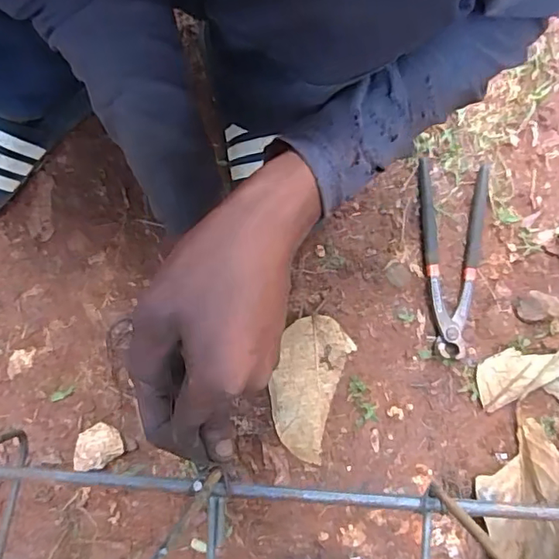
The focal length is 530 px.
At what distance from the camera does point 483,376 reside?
55.3 cm

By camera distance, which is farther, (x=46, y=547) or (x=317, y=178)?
(x=46, y=547)

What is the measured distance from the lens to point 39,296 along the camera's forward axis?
1.856 feet

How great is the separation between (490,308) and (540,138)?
21.3 cm

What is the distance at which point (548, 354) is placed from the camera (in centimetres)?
55.7

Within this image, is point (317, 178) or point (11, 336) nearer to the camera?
point (317, 178)

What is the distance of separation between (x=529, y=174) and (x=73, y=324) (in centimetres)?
53.1

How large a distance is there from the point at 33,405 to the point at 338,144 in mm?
451

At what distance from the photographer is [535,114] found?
0.62m

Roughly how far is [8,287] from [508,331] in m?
0.54

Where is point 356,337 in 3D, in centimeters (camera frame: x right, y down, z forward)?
(8.3, 6.3, 56.8)

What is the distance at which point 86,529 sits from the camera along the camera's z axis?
0.53 metres

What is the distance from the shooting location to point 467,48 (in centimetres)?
31.2

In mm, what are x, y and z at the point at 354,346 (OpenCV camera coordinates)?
(79, 71, 563)

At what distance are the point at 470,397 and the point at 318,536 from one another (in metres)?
0.21

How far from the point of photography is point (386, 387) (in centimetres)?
55.9

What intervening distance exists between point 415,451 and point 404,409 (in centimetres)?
4.3

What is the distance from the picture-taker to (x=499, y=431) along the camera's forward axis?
0.55 metres

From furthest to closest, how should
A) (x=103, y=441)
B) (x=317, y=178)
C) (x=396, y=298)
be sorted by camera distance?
(x=396, y=298), (x=103, y=441), (x=317, y=178)

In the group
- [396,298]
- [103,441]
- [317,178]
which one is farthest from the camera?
[396,298]

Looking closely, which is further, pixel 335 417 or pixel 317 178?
pixel 335 417

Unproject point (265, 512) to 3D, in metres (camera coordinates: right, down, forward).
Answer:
(-0.014, 0.234, 0.531)

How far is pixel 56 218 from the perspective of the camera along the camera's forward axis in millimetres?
581
